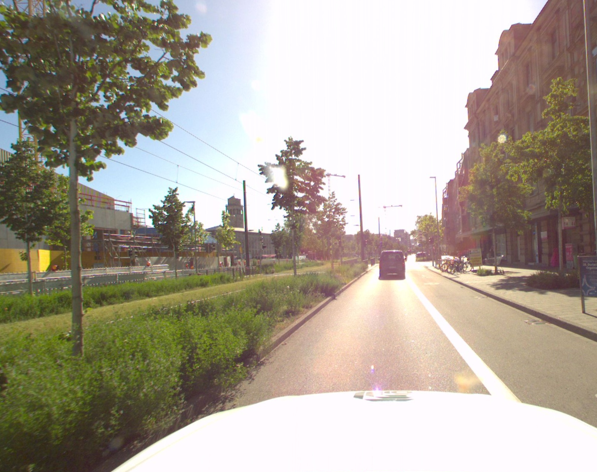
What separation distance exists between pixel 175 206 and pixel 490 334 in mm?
22773

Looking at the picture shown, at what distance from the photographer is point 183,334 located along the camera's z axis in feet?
14.8

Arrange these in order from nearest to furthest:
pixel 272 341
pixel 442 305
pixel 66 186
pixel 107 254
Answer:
1. pixel 66 186
2. pixel 272 341
3. pixel 442 305
4. pixel 107 254

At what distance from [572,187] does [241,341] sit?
41.8 feet

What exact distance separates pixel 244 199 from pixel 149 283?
20268 millimetres

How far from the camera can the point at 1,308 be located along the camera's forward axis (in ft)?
44.2

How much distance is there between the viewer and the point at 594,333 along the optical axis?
5.26 meters

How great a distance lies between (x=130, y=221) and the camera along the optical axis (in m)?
46.5

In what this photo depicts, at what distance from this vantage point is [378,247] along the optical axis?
244 feet

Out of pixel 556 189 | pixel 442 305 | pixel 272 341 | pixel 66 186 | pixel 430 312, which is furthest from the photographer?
pixel 556 189

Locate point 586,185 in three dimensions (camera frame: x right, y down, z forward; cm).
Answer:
(972, -174, 1051)

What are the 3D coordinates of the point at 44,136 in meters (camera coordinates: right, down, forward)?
(-2.61, -1.03, 4.63)

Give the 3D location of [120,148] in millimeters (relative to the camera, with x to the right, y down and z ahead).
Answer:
(-1896, -946, 4643)

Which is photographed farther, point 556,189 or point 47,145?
point 556,189

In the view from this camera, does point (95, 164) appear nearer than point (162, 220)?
Yes

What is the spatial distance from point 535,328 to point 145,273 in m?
22.6

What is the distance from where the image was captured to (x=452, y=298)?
37.3 feet

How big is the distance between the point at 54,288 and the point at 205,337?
16.7m

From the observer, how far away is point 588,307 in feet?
23.1

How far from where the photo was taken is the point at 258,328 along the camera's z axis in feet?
17.9

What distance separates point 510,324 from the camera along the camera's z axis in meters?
6.79

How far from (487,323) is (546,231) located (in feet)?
62.5

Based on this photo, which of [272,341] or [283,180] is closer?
[272,341]
